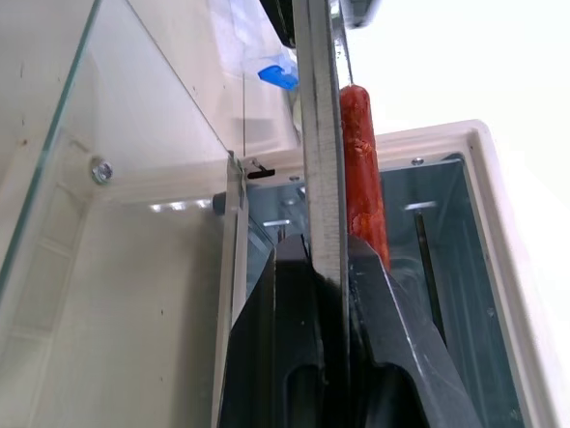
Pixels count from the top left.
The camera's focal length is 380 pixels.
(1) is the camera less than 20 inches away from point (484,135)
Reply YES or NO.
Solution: YES.
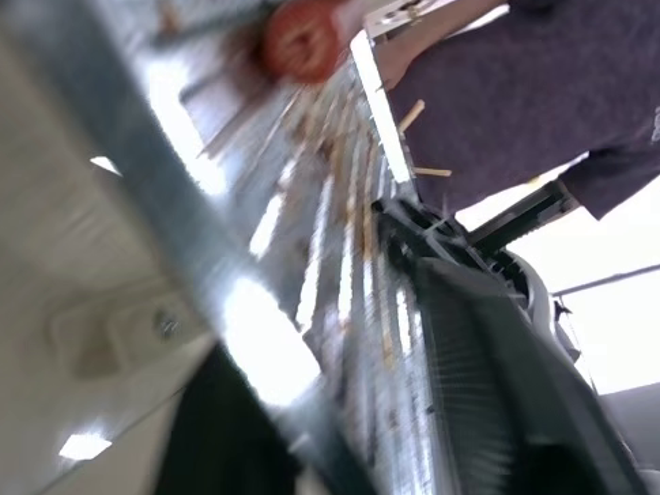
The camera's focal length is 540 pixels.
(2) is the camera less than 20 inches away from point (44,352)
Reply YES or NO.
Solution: YES.
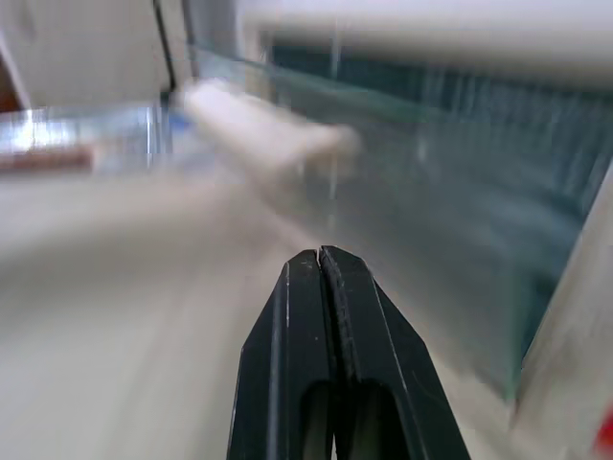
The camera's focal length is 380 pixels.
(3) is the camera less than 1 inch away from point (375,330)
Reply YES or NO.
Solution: NO.
